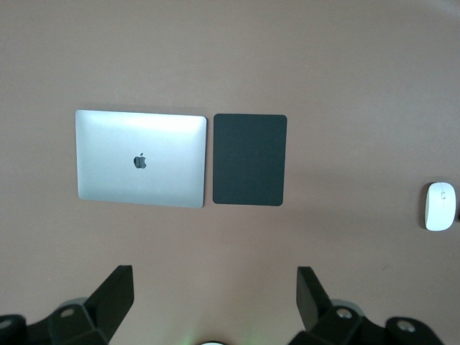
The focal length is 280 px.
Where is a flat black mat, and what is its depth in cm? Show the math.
Location: (249, 159)
Edge pixels: (247, 204), (250, 114)
Size in pixels = sqrt((250 - 247)**2 + (204 - 114)**2) = 90 px
Actual size ~ 20.6 cm
Distance = focal length * actual size / size in pixels = 280 * 20.6 / 90 = 64.1 cm
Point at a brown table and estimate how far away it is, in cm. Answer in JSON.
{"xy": [230, 57], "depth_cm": 60.5}
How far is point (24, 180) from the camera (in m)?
0.674
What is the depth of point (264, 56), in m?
0.601
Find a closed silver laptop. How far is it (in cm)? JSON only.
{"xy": [140, 159], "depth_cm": 64.4}
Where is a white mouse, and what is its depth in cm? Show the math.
Location: (438, 206)
Edge pixels: (440, 182), (440, 231)
Size in pixels = 231 - 182 = 49 px
Actual size ~ 11.2 cm
Distance = focal length * actual size / size in pixels = 280 * 11.2 / 49 = 64.0 cm
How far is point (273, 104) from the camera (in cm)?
61.6
